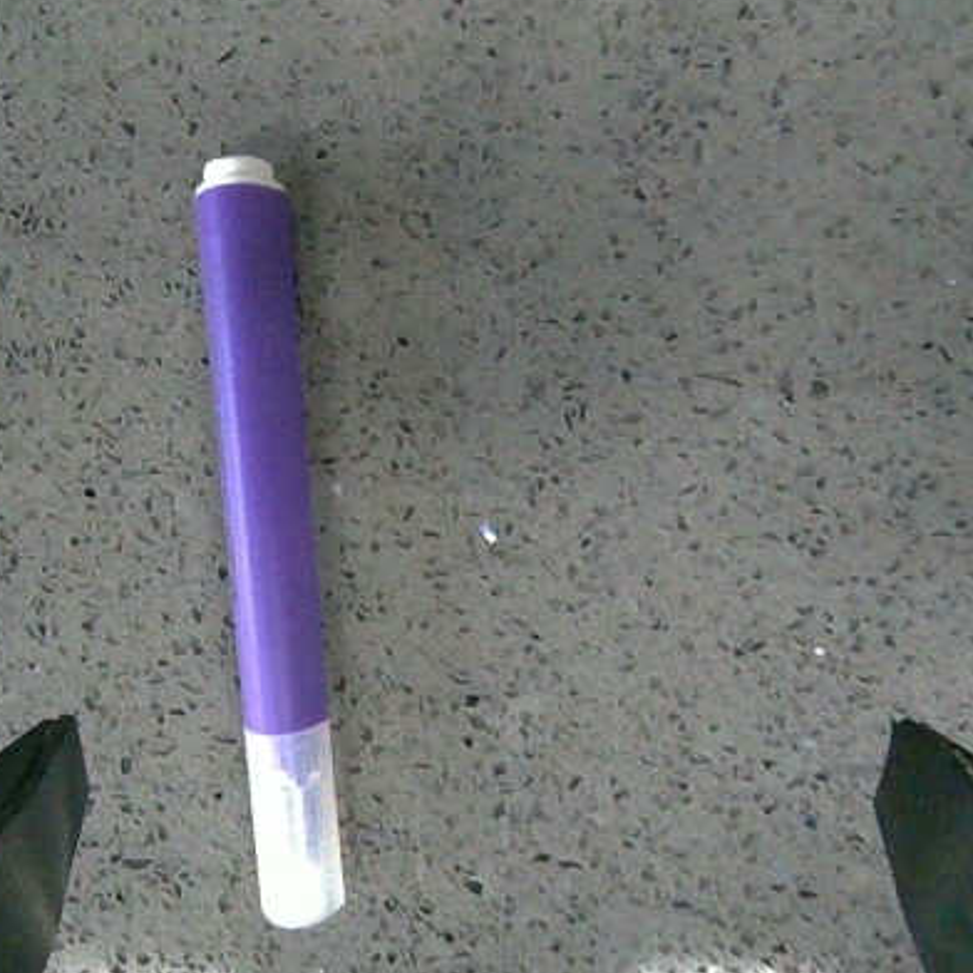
Length of the purple pen located at (244, 214) (longest side)?
Options: 0.131 m | 0.289 m
0.131 m
How far should the jaws open to grab the purple pen located at (244, 214)? Use meters.
0.014 m
What's the depth of the purple pen located at (244, 214) in this frame?
Options: 0.163 m | 0.088 m
0.163 m
